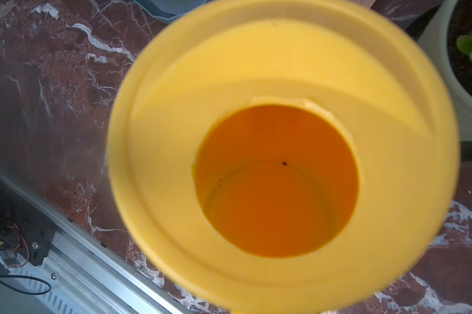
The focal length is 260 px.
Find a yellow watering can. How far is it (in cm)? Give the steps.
Pixel: (292, 58)
Edge pixels: (170, 277), (395, 26)
Span in pixels = √((395 − 170)² + (277 − 26)²) = 337 px
Real span ≈ 8.9 cm
Distance from the camera = focal length × real span / span in pixels = 260 × 8.9 / 337 = 6.9 cm
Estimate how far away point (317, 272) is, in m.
0.057
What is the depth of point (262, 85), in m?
0.071
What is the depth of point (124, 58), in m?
0.329
